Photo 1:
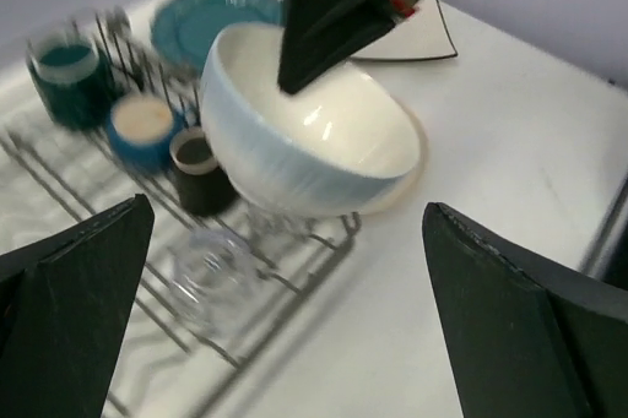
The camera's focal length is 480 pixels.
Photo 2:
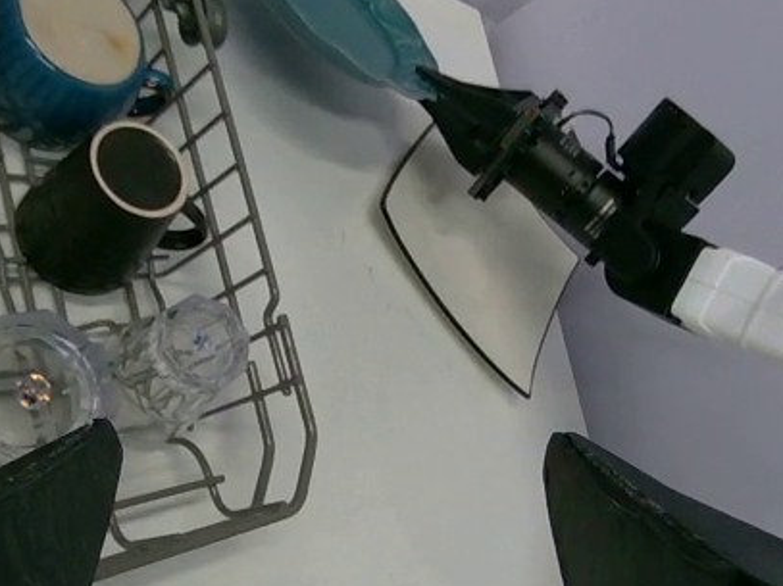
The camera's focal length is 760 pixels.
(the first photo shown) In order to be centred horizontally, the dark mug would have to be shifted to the right.
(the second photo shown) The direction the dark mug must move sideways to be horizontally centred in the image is right.
